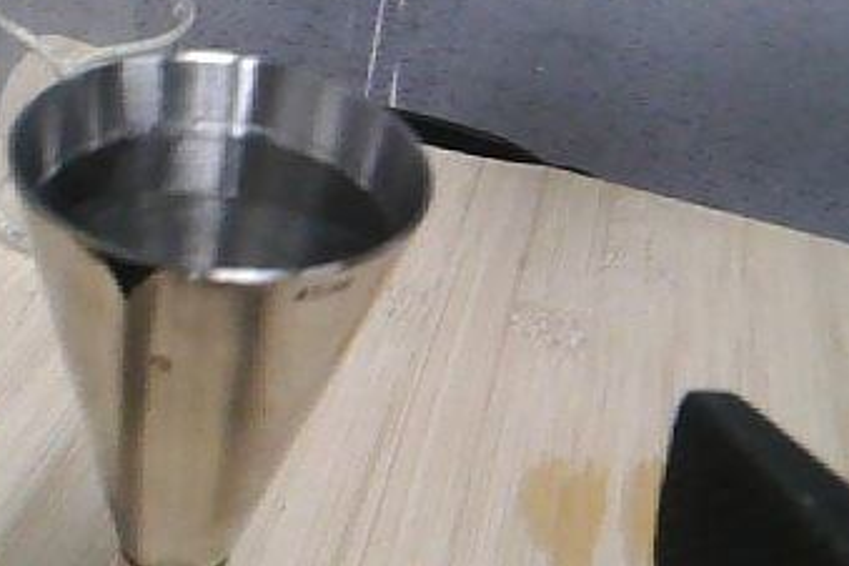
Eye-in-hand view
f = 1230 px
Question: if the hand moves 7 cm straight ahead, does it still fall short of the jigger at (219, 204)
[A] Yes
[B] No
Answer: [B]

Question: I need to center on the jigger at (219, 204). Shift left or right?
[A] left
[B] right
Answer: [A]

